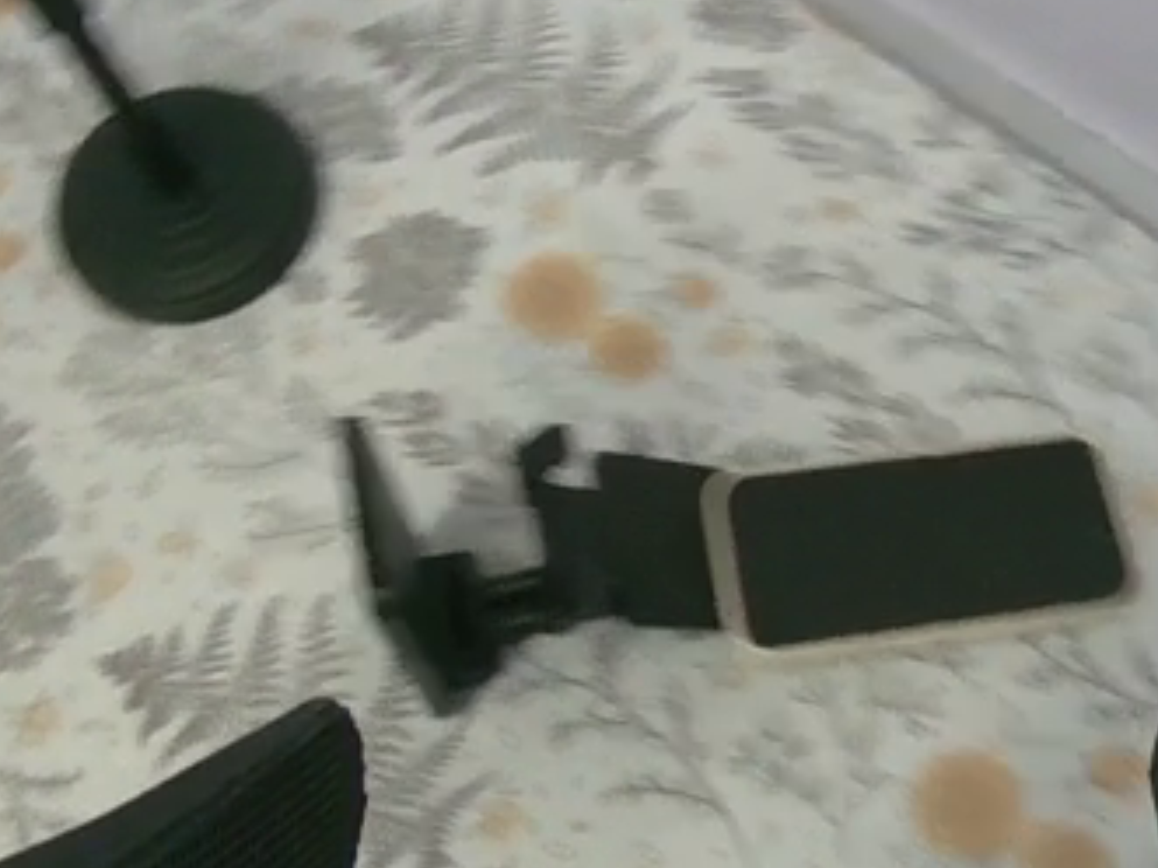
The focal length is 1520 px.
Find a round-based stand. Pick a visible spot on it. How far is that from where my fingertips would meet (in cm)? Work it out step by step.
Where the fingertips would meet: at (761, 735), depth ≈ 14.9 cm
Round-based stand: at (183, 253), depth ≈ 61.4 cm
Ahead = object depth - fingertip depth = 61.4 - 14.9 = 46.5 cm
Right of the fingertips ≈ -23.8 cm
Down from the fingertips ≈ -13.9 cm
Straight-line distance = sqrt(ahead^2 + right^2 + down^2) = sqrt(46.5^2 + (-23.8)^2 + (-13.9)^2) = 54.1 cm
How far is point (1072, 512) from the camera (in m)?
0.557
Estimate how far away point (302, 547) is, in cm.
57.9
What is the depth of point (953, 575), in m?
0.549
